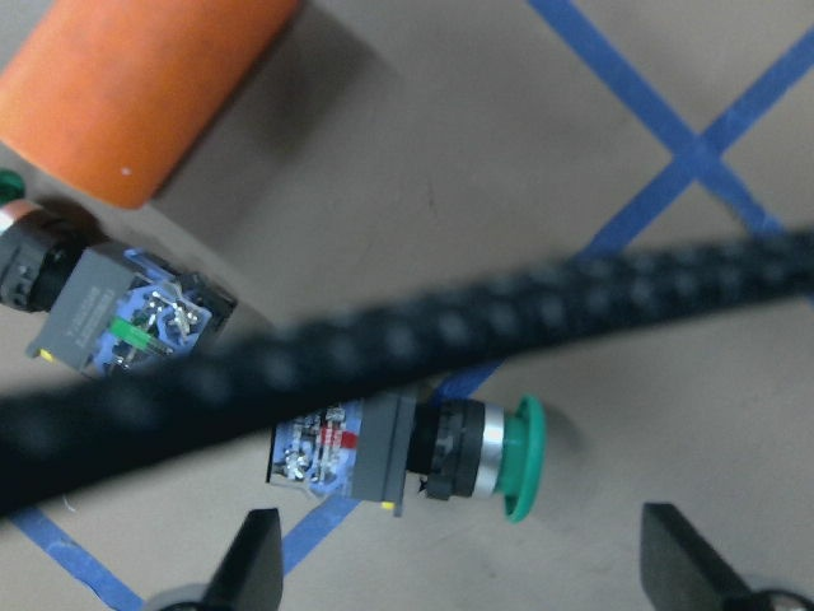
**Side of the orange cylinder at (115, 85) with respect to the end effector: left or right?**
left

